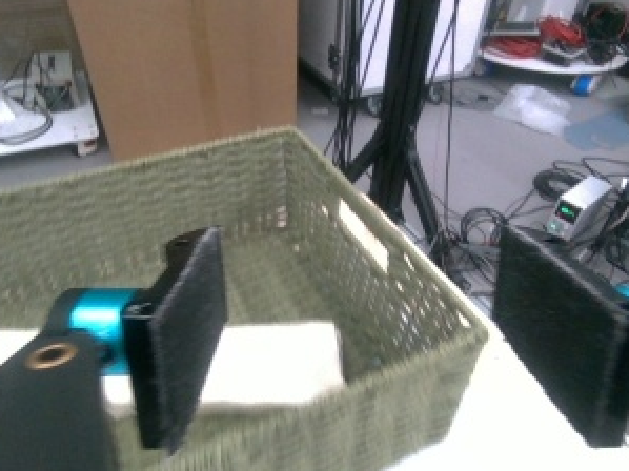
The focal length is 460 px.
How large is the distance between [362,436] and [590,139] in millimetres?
2231

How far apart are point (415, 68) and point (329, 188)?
35.92 inches

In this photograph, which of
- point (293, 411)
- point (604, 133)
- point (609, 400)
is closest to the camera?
point (609, 400)

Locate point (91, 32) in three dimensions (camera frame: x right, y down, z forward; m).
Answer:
(-0.677, -0.617, 1.385)

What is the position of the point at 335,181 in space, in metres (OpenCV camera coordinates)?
(0.016, -0.042, 0.360)

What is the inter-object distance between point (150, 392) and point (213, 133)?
1.812 m

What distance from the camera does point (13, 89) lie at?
195.9 centimetres

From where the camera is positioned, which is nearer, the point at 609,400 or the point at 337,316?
the point at 609,400

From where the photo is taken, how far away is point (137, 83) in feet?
5.059

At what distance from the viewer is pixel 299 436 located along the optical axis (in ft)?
0.720

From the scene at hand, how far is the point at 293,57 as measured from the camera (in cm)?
175.9

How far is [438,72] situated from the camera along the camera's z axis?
217.8 cm

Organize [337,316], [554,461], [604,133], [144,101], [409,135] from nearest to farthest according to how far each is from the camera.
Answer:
[554,461]
[337,316]
[409,135]
[144,101]
[604,133]

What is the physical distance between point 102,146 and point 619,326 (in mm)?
2056

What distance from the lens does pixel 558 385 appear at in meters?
0.081

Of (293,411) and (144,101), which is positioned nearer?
(293,411)

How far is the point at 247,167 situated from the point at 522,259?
34.7 cm

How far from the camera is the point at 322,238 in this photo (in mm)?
407

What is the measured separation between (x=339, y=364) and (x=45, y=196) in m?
0.256

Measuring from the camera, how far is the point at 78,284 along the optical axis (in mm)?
406

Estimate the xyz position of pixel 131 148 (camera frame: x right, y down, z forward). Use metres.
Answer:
(-0.670, -0.320, 1.673)

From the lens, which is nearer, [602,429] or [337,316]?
[602,429]

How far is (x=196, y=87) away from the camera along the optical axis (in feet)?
5.401
